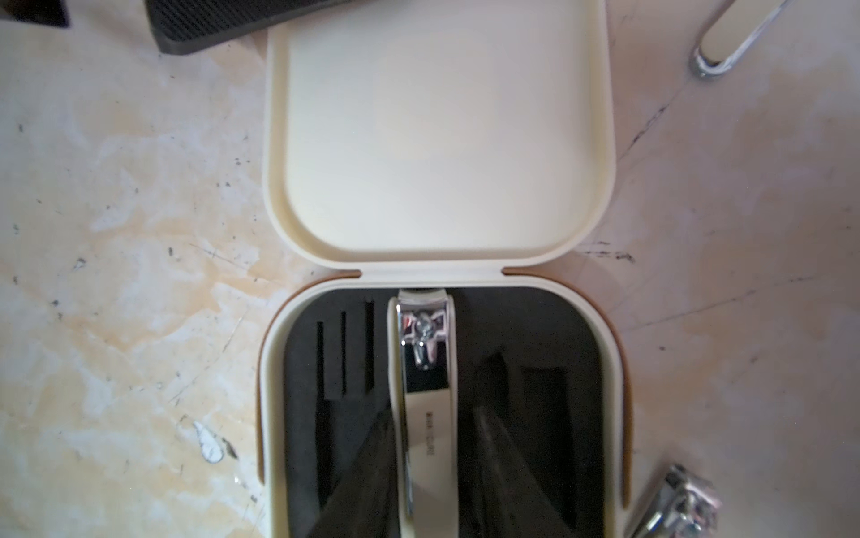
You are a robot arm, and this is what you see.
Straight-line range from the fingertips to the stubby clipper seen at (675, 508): 8 centimetres.
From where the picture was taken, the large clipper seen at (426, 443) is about 9 centimetres away.
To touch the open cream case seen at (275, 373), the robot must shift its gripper 5 centimetres to the left, 1 centimetre up and 1 centimetre forward.
